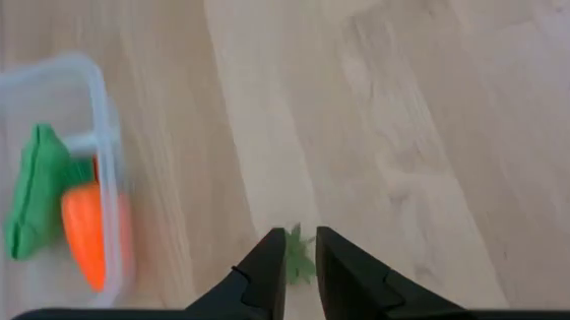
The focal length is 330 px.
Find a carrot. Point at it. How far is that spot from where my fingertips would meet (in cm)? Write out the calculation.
Where the fingertips would meet: pixel (299, 240), depth: about 10.9 cm
Carrot: pixel (81, 198), depth: about 21.0 cm
Forward = object depth - fingertip depth = 21.0 - 10.9 = 10.1 cm
Right of the fingertips: about -13.0 cm
Down from the fingertips: about -0.9 cm
Straight-line distance = sqrt(forward^2 + right^2 + down^2) = sqrt(10.1^2 + (-13.0)^2 + (-0.9)^2) = 16.5 cm
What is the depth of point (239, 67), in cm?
26.5
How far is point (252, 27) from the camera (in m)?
0.273
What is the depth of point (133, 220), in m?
0.243
